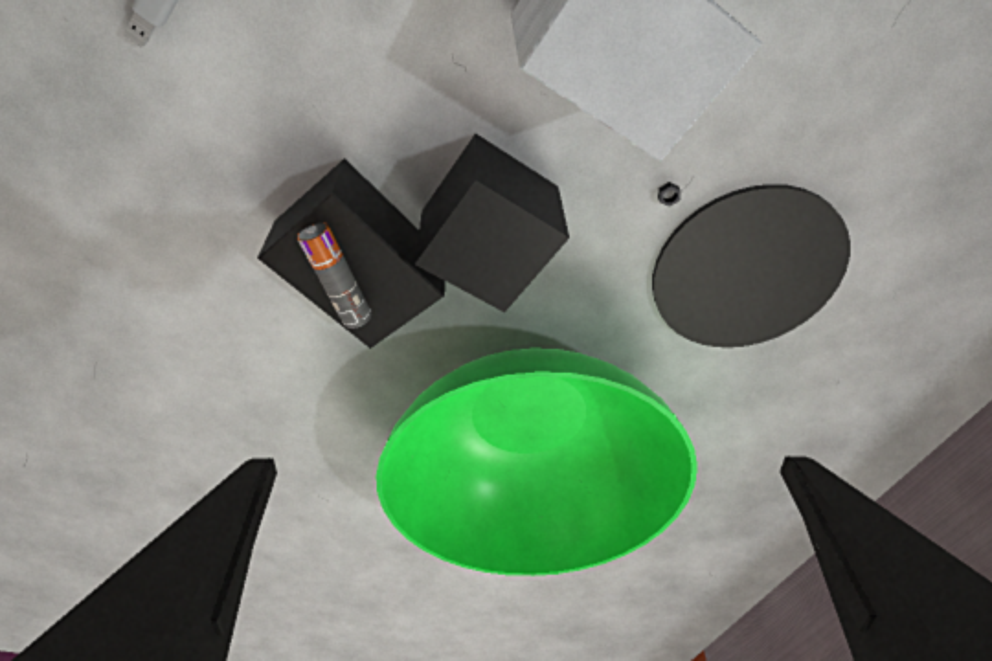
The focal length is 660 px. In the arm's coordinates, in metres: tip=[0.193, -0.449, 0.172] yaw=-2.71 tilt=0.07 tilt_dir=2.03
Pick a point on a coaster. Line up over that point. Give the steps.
Coaster: at (750, 265)
Going straight down, the gripper lands at: (497, 87)
Offset right in the image ≈ 0.133 m
Offset up in the image ≈ -0.091 m
Image right, in the arm's axes = (cos(yaw), sin(yaw)) = (cos(-2.71), sin(-2.71)) = (-0.908, -0.418)
Image up, in the arm's axes = (-sin(yaw), cos(yaw)) = (0.418, -0.908)
Move = offset right · image right + offset up · image up = 0.133 · (-0.908, -0.418) + (-0.091) · (0.418, -0.908) = (-0.159, 0.027) m
Goal = tip + move = (0.193, -0.449) + (-0.159, 0.027) = (0.034, -0.422) m
Distance to move = √((-0.159)² + 0.027²) = 0.161 m
Lined up to begin with (within 0.02 m)? 0.161 ≥ 0.02, so no
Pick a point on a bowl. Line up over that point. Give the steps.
Bowl: at (535, 465)
Going straight down, the gripper lands at: (497, 87)
Offset right in the image ≈ 0.029 m
Offset up in the image ≈ -0.248 m
Image right, in the arm's axes = (cos(yaw), sin(yaw)) = (cos(-2.71), sin(-2.71)) = (-0.908, -0.418)
Image up, in the arm's axes = (-sin(yaw), cos(yaw)) = (0.418, -0.908)
Move = offset right · image right + offset up · image up = 0.029 · (-0.908, -0.418) + (-0.248) · (0.418, -0.908) = (-0.130, 0.213) m
Goal = tip + move = (0.193, -0.449) + (-0.130, 0.213) = (0.063, -0.236) m
Distance to move = √((-0.130)² + 0.213²) = 0.250 m
Lined up to begin with (within 0.02 m)? 0.250 ≥ 0.02, so no
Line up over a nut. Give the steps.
Nut: at (669, 188)
Going straight down, the gripper lands at: (497, 87)
Offset right in the image ≈ 0.083 m
Offset up in the image ≈ -0.047 m
Image right, in the arm's axes = (cos(yaw), sin(yaw)) = (cos(-2.71), sin(-2.71)) = (-0.908, -0.418)
Image up, in the arm's axes = (-sin(yaw), cos(yaw)) = (0.418, -0.908)
Move = offset right · image right + offset up · image up = 0.083 · (-0.908, -0.418) + (-0.047) · (0.418, -0.908) = (-0.095, 0.008) m
Goal = tip + move = (0.193, -0.449) + (-0.095, 0.008) = (0.098, -0.441) m
Distance to move = √((-0.095)² + 0.008²) = 0.095 m
Lined up to begin with (within 0.02 m)? 0.095 ≥ 0.02, so no
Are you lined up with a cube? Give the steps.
Cube: at (491, 224)
Going straight down, the gripper lands at: (497, 87)
Offset right in the image ≈ -0.004 m
Offset up in the image ≈ -0.041 m
Image right, in the arm's axes = (cos(yaw), sin(yaw)) = (cos(-2.71), sin(-2.71)) = (-0.908, -0.418)
Image up, in the arm's axes = (-sin(yaw), cos(yaw)) = (0.418, -0.908)
Move = offset right · image right + offset up · image up = -0.004 · (-0.908, -0.418) + (-0.041) · (0.418, -0.908) = (-0.014, 0.039) m
Goal = tip + move = (0.193, -0.449) + (-0.014, 0.039) = (0.179, -0.410) m
Distance to move = √((-0.014)² + 0.039²) = 0.041 m
Lined up (within 0.02 m)? 0.041 ≥ 0.02, so no
